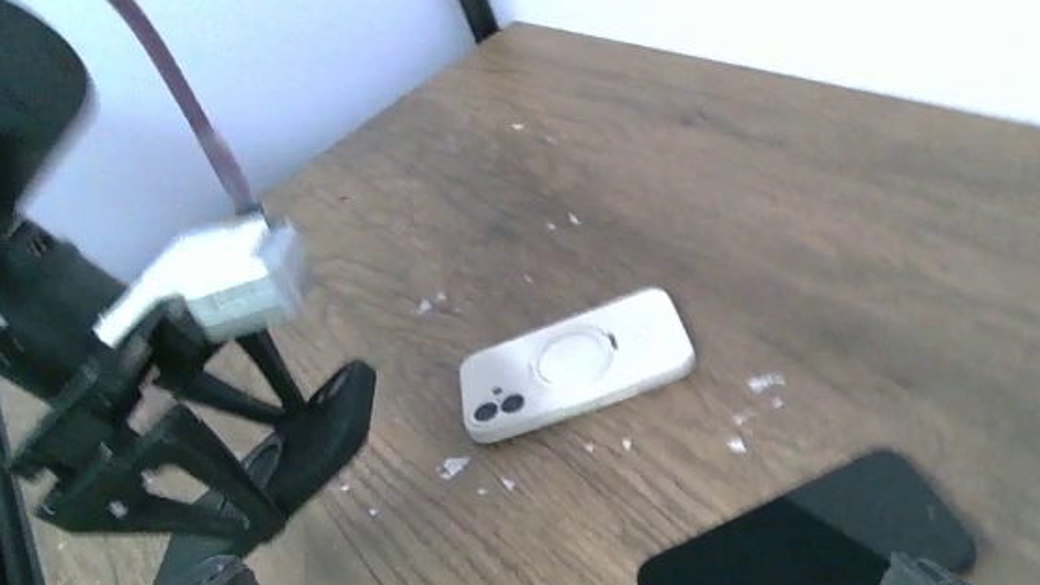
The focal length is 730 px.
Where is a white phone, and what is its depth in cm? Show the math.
Position in the image: (606, 354)
Endpoints: (462, 407), (682, 326)
Span in pixels = √((682 - 462)² + (407 - 326)²) = 234 px
Real span ≈ 15.1 cm
Distance = focal length × real span / span in pixels = 730 × 15.1 / 234 = 47.1 cm
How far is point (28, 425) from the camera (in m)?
0.643
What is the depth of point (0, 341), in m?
0.270
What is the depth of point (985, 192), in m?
0.476
